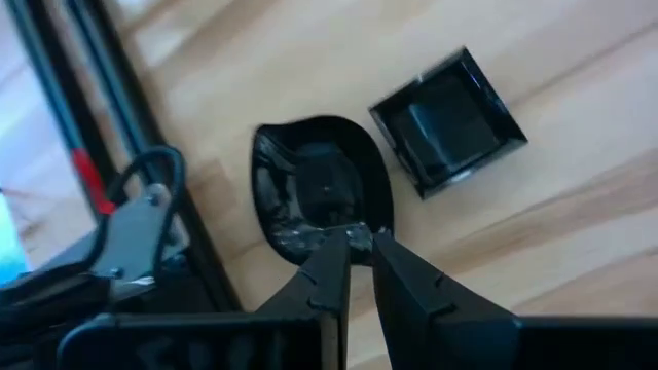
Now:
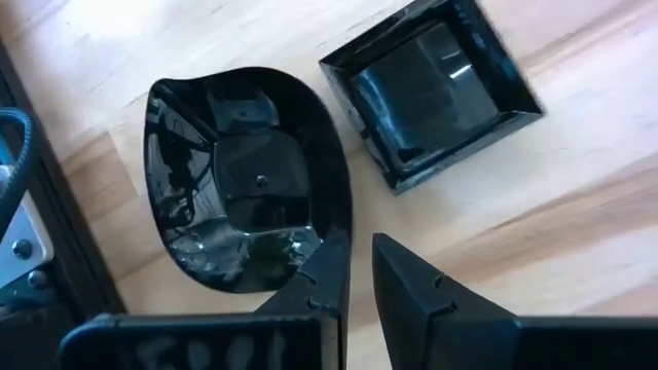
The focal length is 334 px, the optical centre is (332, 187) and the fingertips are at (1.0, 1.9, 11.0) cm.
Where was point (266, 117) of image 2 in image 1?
[332, 147]
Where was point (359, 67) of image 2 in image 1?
[396, 111]
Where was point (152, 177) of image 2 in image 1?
[263, 194]
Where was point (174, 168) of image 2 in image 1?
[278, 187]
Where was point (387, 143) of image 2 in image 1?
[417, 163]
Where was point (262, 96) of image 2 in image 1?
[332, 135]
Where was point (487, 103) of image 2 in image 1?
[488, 132]
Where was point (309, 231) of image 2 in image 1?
[363, 226]
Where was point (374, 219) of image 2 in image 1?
[408, 217]
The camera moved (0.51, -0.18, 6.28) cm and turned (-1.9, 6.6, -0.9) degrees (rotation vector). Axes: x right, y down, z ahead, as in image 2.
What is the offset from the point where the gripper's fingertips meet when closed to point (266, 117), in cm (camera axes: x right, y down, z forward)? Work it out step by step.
Match in image 1: (332, 147)
Lens distortion: small
With the camera's turn undone = (332, 147) rotated by (1.9, -6.6, 0.9) degrees = (294, 135)
Shift in x = 294 - 266 = 28 px
Pixels from centre = 294 - 332 = -38 px
Depth = (focal length × move right - pixels from centre × move ahead) / shift = (334 × 0.51 - (-38) × 6.28) / 28 = (170.34 - (-238.64)) / 28 = 408.98 / 28 = 14.6 cm
Right of the camera = (x - centre x) × depth / focal length = (266 - 332) × 14.6 / 334 = -2.9 cm
Down from the camera = (y - centre y) × depth / focal length = (117 - 187) × 14.6 / 334 = -3.1 cm
Offset = (right, down, depth) - fingertips = (-2.9, -3.1, 14.6) - (1.0, 1.9, 11.0) = (-3.9, -5.0, 3.6) cm
Would the fingertips close on that exact spot? no
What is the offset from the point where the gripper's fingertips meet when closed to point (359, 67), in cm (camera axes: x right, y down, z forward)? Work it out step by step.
Match in image 1: (396, 111)
Lens distortion: small
With the camera's turn undone = (396, 111) rotated by (1.9, -6.6, 0.9) degrees = (358, 101)
Shift in y = 101 - 67 = 34 px
Pixels from centre = 101 - 187 = -86 px
Depth = (focal length × move down - pixels from centre × move ahead) / shift = (334 × (-0.18) - (-86) × 6.28) / 34 = (-60.12 - (-540.08)) / 34 = 479.96 / 34 = 14.1 cm
Right of the camera = (x - centre x) × depth / focal length = (359 - 332) × 14.1 / 334 = 1.1 cm
Down from the camera = (y - centre y) × depth / focal length = (67 - 187) × 14.1 / 334 = -5.1 cm
Offset = (right, down, depth) - fingertips = (1.1, -5.1, 14.1) - (1.0, 1.9, 11.0) = (0.1, -7.0, 3.1) cm
Would the fingertips close on that exact spot? no
